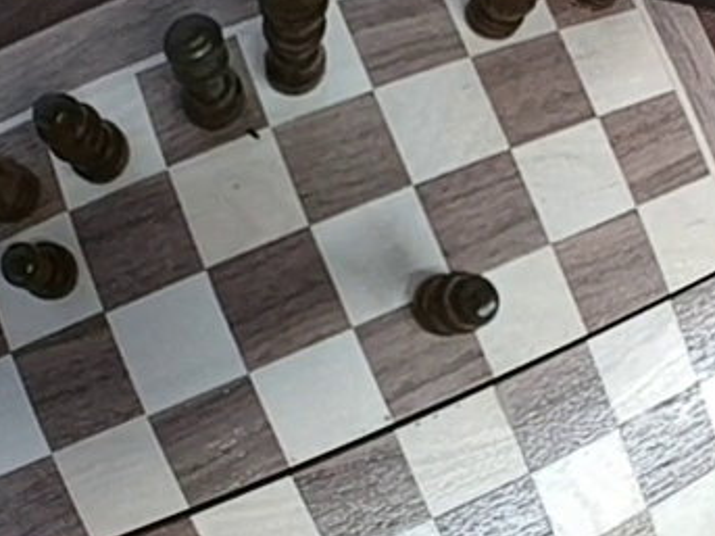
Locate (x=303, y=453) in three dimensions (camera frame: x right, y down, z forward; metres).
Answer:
(-0.015, 0.050, 0.185)

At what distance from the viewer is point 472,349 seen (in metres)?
0.19

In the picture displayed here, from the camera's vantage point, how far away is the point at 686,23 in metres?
0.20

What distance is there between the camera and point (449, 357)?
7.50 inches

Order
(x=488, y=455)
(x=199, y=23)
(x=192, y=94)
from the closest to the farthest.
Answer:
1. (x=199, y=23)
2. (x=192, y=94)
3. (x=488, y=455)

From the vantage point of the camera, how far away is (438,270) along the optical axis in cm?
19.2

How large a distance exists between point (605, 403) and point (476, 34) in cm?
11.5

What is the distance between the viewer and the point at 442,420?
0.19m

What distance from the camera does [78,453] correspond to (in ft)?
0.59

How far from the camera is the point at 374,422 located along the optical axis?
0.615ft

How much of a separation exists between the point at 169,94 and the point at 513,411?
0.431 ft

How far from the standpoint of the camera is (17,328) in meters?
0.18

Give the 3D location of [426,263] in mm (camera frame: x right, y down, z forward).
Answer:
(19, -1, 192)

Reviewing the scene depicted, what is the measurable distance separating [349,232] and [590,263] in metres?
0.07

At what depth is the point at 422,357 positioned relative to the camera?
0.19 metres

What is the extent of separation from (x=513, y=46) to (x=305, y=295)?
0.313 feet

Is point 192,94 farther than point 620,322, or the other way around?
point 620,322

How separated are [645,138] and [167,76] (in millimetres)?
143

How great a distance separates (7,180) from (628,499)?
0.20 meters

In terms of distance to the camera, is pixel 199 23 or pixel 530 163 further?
pixel 530 163

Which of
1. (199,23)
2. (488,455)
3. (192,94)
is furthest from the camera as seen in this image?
(488,455)

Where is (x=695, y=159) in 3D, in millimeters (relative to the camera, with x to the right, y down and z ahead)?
(106, -35, 202)
